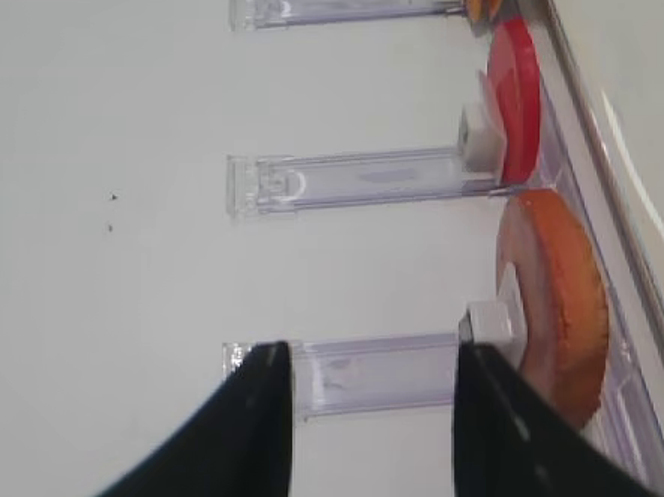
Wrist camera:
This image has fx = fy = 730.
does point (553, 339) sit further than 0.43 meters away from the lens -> no
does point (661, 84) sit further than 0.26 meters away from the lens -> yes
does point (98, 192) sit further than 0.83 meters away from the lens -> no
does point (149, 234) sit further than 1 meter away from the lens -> no
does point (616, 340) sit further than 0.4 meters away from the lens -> no
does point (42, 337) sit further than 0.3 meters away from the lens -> yes
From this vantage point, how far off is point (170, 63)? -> around 0.457 meters
